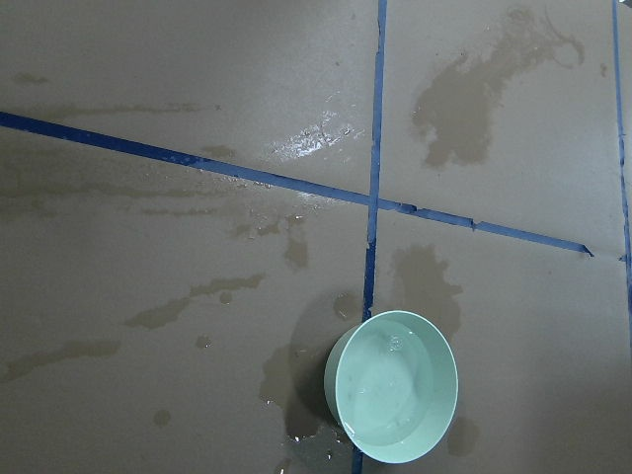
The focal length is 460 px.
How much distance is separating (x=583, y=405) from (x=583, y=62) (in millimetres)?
444

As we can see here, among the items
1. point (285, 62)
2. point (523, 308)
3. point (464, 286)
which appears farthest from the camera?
point (523, 308)

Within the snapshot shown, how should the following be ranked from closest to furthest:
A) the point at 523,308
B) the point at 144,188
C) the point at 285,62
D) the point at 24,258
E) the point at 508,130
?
the point at 24,258 → the point at 144,188 → the point at 285,62 → the point at 523,308 → the point at 508,130

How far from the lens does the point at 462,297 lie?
469mm

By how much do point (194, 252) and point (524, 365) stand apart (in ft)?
1.203

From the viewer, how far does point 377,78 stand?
0.467 meters

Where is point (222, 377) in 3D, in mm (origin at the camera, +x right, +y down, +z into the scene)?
(-73, 107, 357)

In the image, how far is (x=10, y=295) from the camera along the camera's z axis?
12.07 inches

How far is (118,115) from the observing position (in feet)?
1.161

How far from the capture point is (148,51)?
0.372 metres

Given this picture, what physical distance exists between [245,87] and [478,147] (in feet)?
0.877

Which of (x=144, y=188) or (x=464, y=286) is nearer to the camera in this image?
(x=144, y=188)

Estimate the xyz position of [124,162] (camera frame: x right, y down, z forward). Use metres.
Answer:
(-0.146, -0.059, 0.351)

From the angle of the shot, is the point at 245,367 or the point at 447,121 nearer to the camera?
the point at 245,367

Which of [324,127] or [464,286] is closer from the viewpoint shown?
[324,127]

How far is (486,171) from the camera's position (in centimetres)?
51.1

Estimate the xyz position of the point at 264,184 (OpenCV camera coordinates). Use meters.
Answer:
(-0.045, -0.048, 0.396)

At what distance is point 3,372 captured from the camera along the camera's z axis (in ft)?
0.979

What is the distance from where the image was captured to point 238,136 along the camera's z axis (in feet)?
1.290

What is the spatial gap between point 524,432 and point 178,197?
0.417m

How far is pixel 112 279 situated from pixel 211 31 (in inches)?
8.94

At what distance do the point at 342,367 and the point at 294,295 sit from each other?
2.90 inches

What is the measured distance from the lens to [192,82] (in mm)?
383
